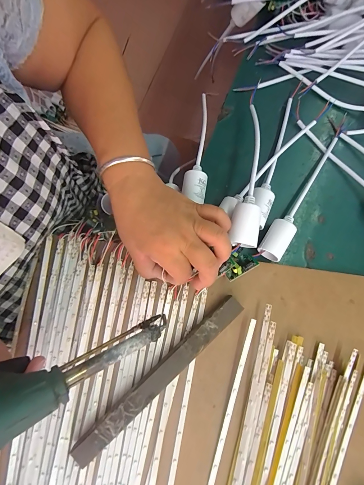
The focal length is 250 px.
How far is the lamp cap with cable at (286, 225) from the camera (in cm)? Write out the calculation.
Endpoints: (338, 134), (266, 258)
Real size ≈ 17.4 cm
Size in pixels = √((338 − 266)² + (258 − 134)²) = 143 px
Depth = focal length × real size ÷ size in pixels = 250 × 17.4 ÷ 143 = 30.4 cm
